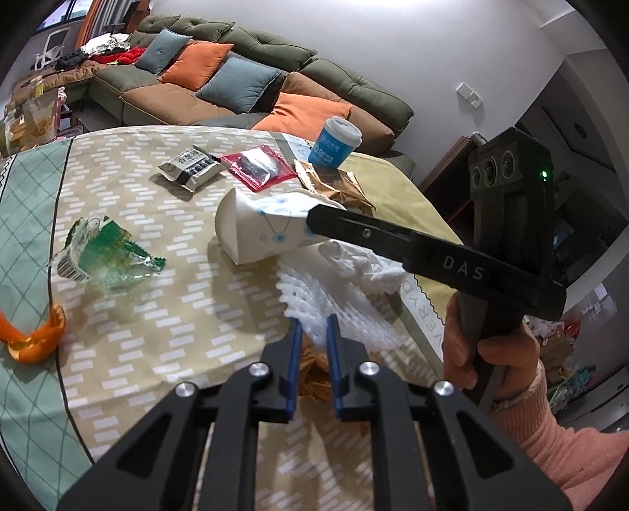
[request] Could you estimate how far pixel (322, 397) is from the camera in millimeters? Format: JSON
[reply] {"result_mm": 131}
[request] Report the depth value at pixel (155, 211). Answer in millimeters. Format: JSON
[reply] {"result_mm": 148}
[request] Pixel (449, 94) and pixel (457, 257): which one is nearer to the camera? Format: JSON
[reply] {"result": "pixel (457, 257)"}
